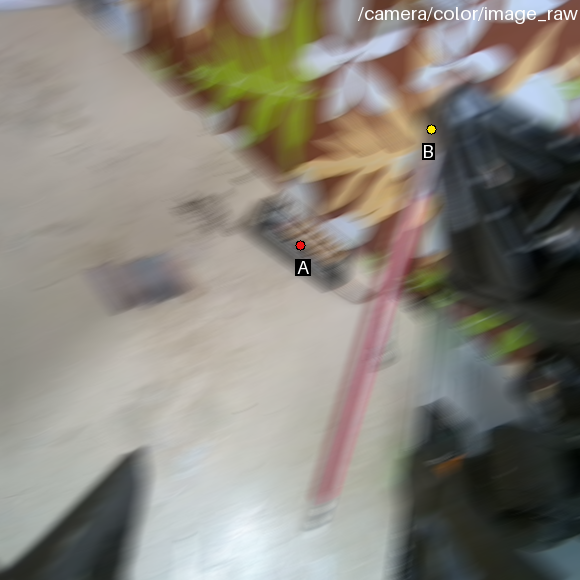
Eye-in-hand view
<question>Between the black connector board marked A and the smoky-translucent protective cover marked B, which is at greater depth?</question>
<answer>The black connector board.</answer>
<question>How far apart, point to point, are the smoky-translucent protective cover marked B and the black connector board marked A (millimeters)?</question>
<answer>Approx. 309 mm.</answer>
